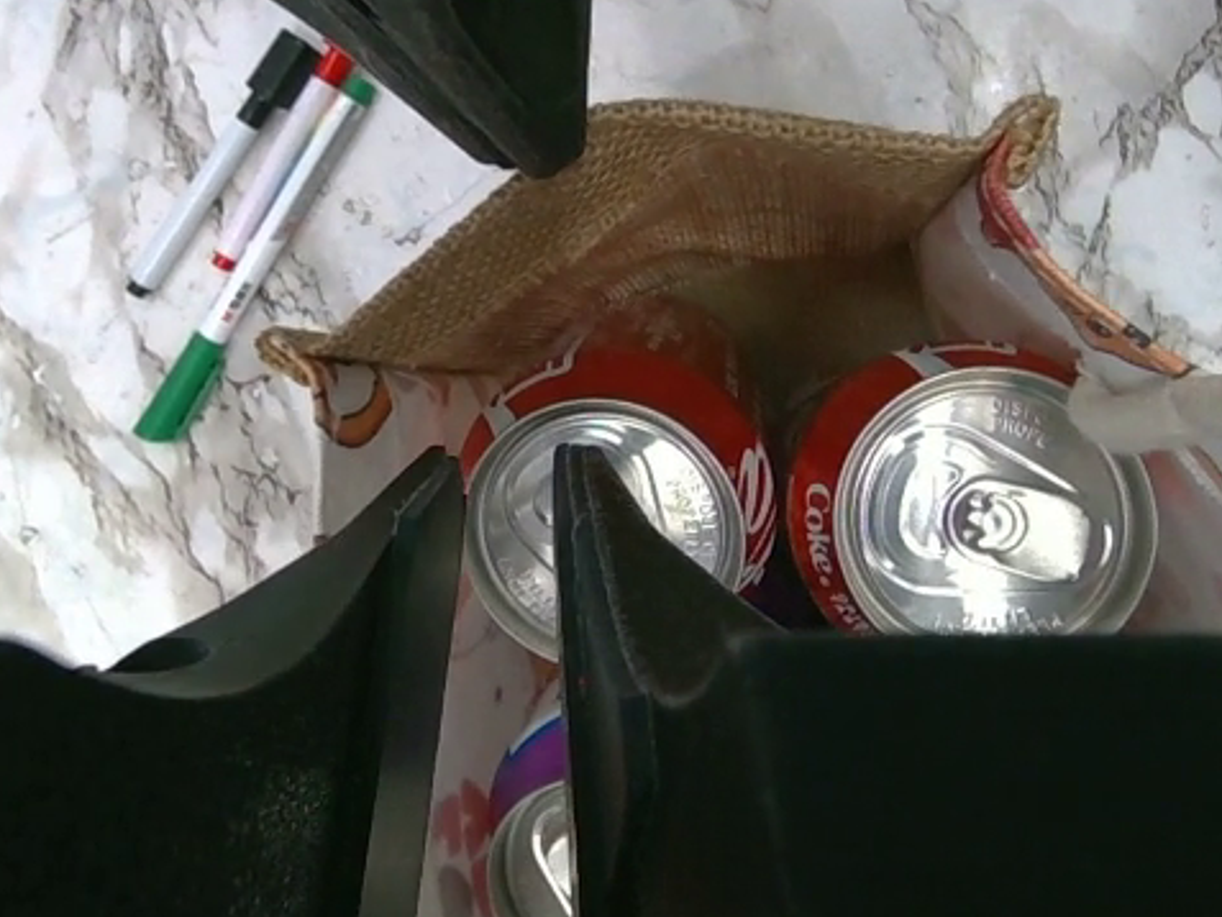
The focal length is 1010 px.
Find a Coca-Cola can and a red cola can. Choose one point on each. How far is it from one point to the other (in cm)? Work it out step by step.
Coca-Cola can: pixel (951, 508), depth ≈ 17.4 cm
Red cola can: pixel (651, 388), depth ≈ 18.7 cm
Gap across the image ≈ 5.5 cm
Depth gap = 18.7 − 17.4 = 1.3 cm
Total distance = √(gap across the image² + depth gap²) = √(5.5² + 1.3²) = 5.7 cm
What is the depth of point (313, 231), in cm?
33.4
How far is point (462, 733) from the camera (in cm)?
19.7
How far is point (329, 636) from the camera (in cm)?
7.8
